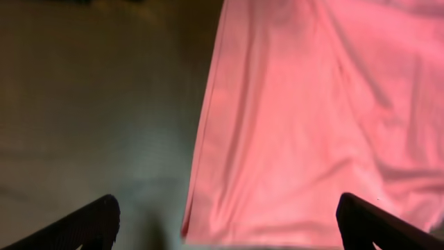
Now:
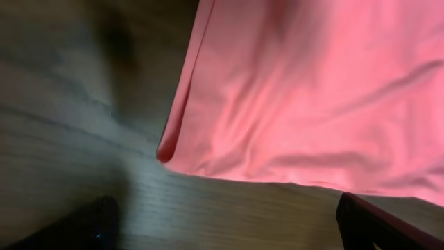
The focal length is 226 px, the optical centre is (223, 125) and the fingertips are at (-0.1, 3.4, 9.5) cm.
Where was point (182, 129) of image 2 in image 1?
[190, 220]
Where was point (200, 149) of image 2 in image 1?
[202, 230]
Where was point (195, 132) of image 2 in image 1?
[198, 220]
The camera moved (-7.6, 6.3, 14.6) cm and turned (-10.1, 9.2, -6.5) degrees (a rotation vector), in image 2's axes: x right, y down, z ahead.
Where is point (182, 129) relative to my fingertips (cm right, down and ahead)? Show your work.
Same point in image 1: (190, 220)
Lens distortion: small
Corrected for the turn = (190, 220) rotated by (10.1, -9.2, 6.5) degrees = (146, 172)
Disparity in y = 172 - 129 = 43 px
Pixels from centre = 172 - 125 = 47 px
Depth = (focal length · move down - pixels from centre · move ahead) / disparity = (226 · 6.3 - 47 · 14.6) / 43 = (1423.8 - 686.2) / 43 = 737.6 / 43 = 17.2 cm
Right of the camera = (x - centre x) · depth / focal length = (182 - 223) · 17.2 / 226 = -3.1 cm
Down from the camera = (y - centre y) · depth / focal length = (129 - 125) · 17.2 / 226 = 0.3 cm
Offset = (right, down, depth) - fingertips = (-3.1, 0.3, 17.2) - (-0.1, 3.4, 9.5) = (-3.0, -3.1, 7.7) cm
Between the fingers? no
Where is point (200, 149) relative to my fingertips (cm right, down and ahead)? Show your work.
Same point in image 1: (202, 230)
Lens distortion: small
Corrected for the turn = (202, 230) rotated by (10.1, -9.2, 6.5) degrees = (158, 182)
Disparity in x = 158 - 200 = -42 px
Pixels from centre = 158 - 223 = -65 px
Depth = (focal length · move right - pixels from centre · move ahead) / disparity = (226 · (-7.6) - (-65) · 14.6) / (-42) = (-1717.6 - (-949)) / (-42) = -768.6 / (-42) = 18.3 cm
Right of the camera = (x - centre x) · depth / focal length = (200 - 223) · 18.3 / 226 = -1.9 cm
Down from the camera = (y - centre y) · depth / focal length = (149 - 125) · 18.3 / 226 = 1.9 cm
Offset = (right, down, depth) - fingertips = (-1.9, 1.9, 18.3) - (-0.1, 3.4, 9.5) = (-1.8, -1.5, 8.8) cm
Between the fingers? no
